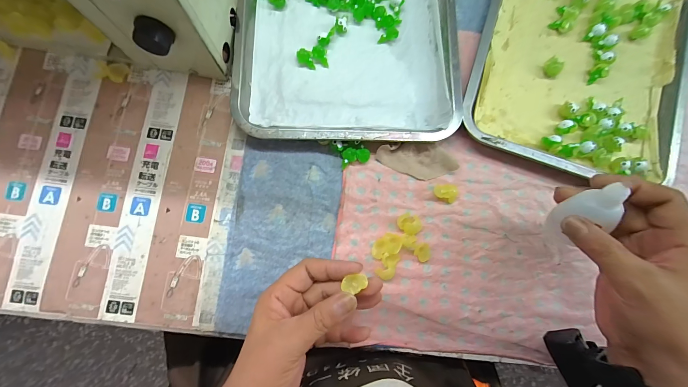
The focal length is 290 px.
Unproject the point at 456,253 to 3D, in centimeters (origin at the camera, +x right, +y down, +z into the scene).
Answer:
(12.9, 6.9, 33.4)

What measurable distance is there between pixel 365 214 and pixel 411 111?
0.14 meters

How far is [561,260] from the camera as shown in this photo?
33.8 cm

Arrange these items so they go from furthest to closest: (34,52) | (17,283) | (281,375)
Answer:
(34,52)
(17,283)
(281,375)

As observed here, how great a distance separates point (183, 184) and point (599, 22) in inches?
21.69

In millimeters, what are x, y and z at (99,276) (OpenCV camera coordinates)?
(-261, 89, 309)

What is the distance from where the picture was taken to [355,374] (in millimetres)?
281

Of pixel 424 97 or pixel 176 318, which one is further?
pixel 424 97

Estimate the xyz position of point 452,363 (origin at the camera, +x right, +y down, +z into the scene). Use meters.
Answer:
(0.135, 0.212, 0.361)

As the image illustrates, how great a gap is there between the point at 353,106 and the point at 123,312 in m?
0.34

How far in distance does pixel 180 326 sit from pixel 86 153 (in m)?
0.22

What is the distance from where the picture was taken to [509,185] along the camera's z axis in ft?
1.16

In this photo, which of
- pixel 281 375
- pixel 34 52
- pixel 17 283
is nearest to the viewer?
pixel 281 375

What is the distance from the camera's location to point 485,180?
0.35 metres

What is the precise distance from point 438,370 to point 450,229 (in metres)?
0.16

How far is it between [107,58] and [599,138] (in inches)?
23.10

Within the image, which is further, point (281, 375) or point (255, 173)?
point (255, 173)

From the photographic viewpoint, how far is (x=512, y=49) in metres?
0.37

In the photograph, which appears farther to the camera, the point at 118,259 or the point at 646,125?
the point at 646,125

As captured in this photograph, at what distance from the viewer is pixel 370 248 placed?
0.33 m

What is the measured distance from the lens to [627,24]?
375 millimetres

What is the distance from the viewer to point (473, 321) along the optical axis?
32.1cm

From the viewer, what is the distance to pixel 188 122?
1.106ft
